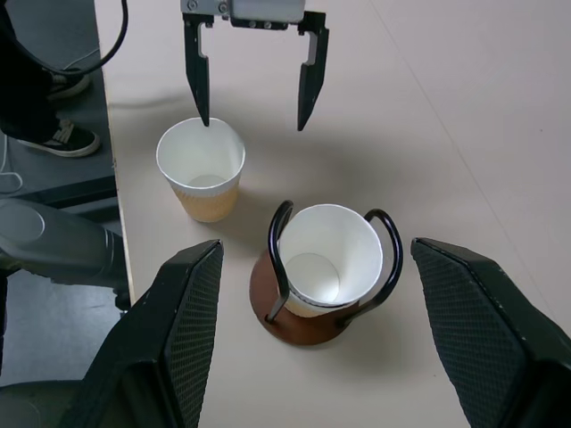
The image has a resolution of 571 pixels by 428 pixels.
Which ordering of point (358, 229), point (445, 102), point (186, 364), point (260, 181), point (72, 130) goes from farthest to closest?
point (72, 130), point (445, 102), point (260, 181), point (358, 229), point (186, 364)

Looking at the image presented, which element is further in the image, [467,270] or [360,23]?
[360,23]

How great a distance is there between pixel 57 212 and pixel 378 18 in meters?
0.52

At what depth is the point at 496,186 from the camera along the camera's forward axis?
411 mm

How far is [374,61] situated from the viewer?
0.47 metres

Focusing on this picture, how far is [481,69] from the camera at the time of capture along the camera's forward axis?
489mm

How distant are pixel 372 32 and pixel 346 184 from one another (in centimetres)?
25.6

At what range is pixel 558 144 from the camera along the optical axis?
44.7 centimetres

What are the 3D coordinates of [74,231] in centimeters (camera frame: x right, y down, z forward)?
(-27.0, 2.3, 45.7)

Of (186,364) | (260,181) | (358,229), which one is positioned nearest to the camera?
(186,364)

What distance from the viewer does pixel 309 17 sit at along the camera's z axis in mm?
247

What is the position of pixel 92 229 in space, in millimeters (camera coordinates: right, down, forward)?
(-262, 22, 486)

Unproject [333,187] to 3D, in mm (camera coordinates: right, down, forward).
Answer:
(57, -29, 386)

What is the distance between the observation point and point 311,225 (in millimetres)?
278

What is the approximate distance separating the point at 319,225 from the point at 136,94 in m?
0.28

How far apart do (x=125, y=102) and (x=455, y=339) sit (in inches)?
16.62

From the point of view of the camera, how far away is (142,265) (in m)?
0.33

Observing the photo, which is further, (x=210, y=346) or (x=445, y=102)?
(x=445, y=102)

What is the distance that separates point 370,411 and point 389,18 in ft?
1.68

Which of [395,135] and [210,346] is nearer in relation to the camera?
[210,346]

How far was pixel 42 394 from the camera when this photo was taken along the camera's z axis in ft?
1.31

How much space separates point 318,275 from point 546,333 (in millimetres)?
260

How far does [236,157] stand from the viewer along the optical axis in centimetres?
31.3
